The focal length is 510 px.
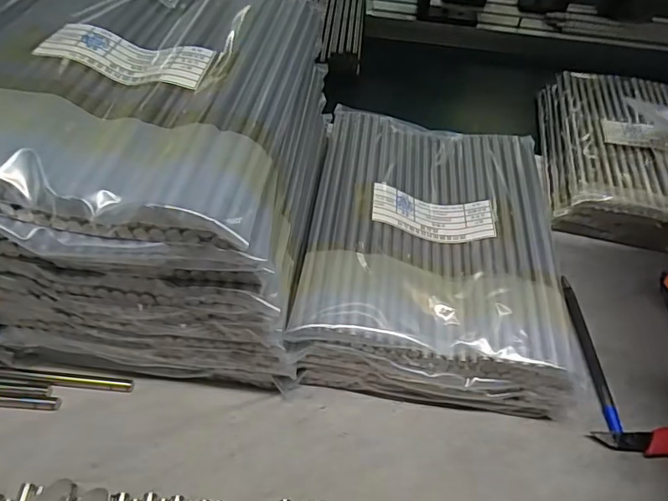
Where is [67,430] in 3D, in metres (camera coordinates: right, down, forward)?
(-0.173, 0.117, 0.333)

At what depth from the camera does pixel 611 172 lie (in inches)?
18.22

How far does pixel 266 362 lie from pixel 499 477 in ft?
0.554

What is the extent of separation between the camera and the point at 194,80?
29.7 cm

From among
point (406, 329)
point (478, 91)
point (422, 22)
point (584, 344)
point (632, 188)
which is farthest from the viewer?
point (478, 91)

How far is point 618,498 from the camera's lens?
32.6cm

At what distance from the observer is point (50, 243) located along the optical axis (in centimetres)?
24.6

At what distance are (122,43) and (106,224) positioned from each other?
14.2cm

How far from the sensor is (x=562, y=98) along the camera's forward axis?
54.8cm

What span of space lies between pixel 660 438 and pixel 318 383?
0.238 metres

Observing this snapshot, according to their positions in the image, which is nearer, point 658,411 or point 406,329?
point 406,329

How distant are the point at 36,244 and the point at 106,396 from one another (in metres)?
0.143

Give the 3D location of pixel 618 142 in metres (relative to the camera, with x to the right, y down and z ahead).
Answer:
(0.275, -0.104, 0.488)

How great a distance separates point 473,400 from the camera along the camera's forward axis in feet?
1.145

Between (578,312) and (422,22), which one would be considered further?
(422,22)

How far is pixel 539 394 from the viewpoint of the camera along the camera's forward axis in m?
0.334

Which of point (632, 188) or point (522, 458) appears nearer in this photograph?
point (522, 458)

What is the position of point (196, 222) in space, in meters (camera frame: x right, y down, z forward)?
(-0.061, -0.012, 0.226)

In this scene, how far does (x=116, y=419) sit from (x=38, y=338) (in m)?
0.072

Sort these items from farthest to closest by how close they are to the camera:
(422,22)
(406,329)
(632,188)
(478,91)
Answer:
(478,91)
(422,22)
(632,188)
(406,329)

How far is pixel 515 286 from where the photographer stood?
0.348 metres

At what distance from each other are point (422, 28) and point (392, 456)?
0.546 m

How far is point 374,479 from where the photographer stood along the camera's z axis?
324 mm
